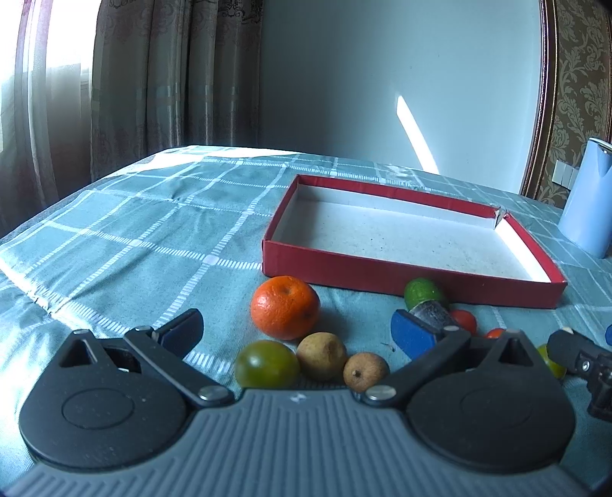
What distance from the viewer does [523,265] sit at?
283 millimetres

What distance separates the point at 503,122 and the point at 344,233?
1.036 metres

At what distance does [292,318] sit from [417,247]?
0.636ft

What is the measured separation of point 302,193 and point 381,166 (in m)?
0.323

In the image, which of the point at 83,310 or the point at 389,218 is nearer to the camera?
the point at 83,310

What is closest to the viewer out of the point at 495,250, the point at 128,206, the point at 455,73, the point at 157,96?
the point at 495,250

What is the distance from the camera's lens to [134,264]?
233mm

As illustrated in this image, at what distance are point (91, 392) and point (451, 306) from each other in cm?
25.0

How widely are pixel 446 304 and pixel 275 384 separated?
140 millimetres

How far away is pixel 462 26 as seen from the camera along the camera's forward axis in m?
0.747

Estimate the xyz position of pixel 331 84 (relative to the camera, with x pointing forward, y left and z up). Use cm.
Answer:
(110.1, -14.3, 68.8)

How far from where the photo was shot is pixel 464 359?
79 mm

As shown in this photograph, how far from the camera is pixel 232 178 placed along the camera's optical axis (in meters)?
0.455

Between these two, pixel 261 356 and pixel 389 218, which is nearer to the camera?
pixel 261 356

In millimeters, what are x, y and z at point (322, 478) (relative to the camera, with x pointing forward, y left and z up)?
(36, -4, -41)

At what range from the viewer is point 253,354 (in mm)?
136

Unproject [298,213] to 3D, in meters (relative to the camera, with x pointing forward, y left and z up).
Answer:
(0.351, 0.000, 0.036)

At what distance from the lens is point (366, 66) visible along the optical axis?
3.296 feet

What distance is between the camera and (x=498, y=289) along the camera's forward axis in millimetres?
206

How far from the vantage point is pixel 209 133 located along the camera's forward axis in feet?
3.266

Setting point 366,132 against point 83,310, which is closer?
point 83,310

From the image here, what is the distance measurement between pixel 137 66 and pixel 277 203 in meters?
0.744

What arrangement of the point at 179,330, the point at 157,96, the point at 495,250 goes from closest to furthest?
1. the point at 179,330
2. the point at 495,250
3. the point at 157,96
